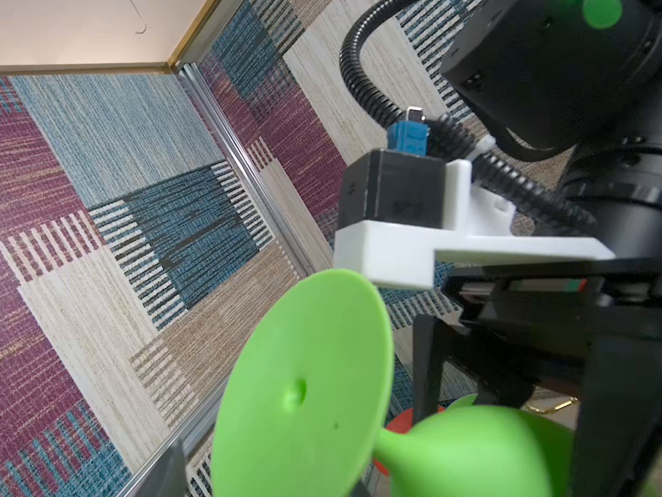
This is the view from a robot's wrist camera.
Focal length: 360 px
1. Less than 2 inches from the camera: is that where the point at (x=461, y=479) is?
No
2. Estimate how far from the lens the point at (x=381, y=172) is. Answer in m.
Measured from the camera, the point at (x=381, y=172) is 0.13 meters away.
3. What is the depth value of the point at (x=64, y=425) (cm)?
The camera is separated from the point at (x=64, y=425) by 38 centimeters.
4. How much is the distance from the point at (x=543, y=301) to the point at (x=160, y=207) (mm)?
A string stretched from the point at (x=543, y=301) to the point at (x=160, y=207) would measure 612 millimeters.
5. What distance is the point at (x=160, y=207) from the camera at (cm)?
The point at (x=160, y=207) sits 62 centimeters from the camera.
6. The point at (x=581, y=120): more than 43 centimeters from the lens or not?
No
